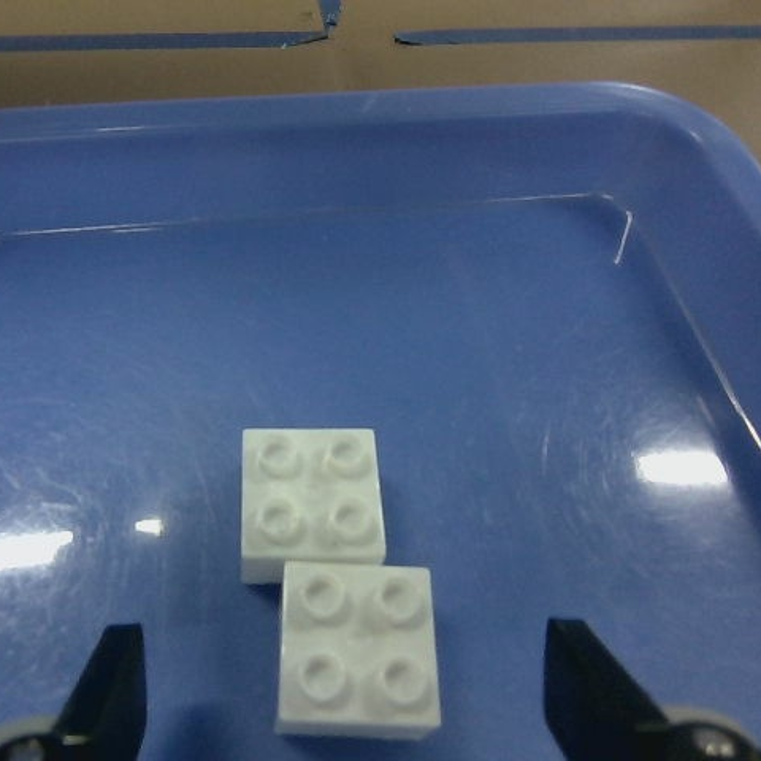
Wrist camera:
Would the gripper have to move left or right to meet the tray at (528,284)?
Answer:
Right.
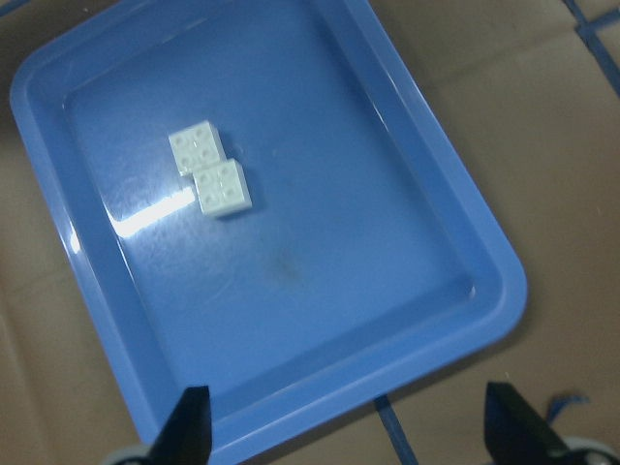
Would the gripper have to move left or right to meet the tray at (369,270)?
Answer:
Right.
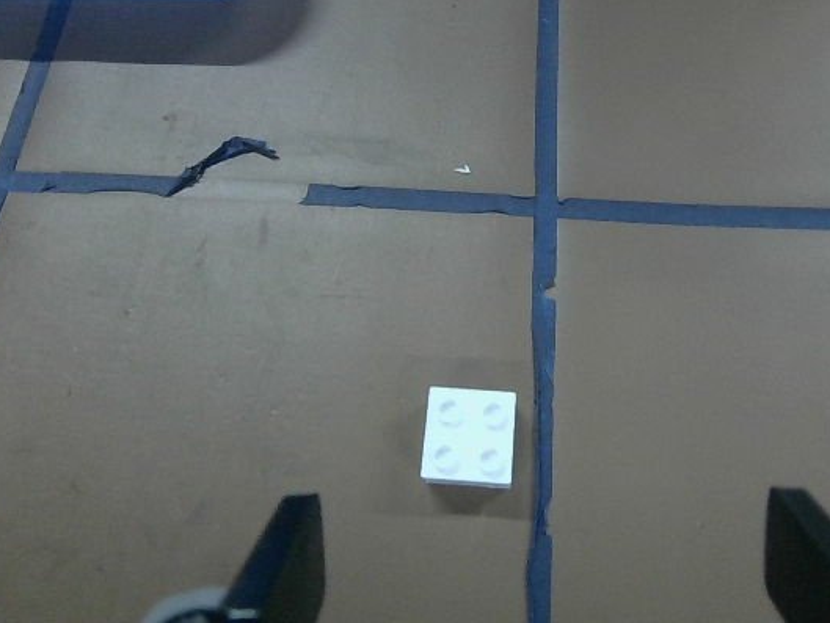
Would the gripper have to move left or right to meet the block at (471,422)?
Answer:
Left.
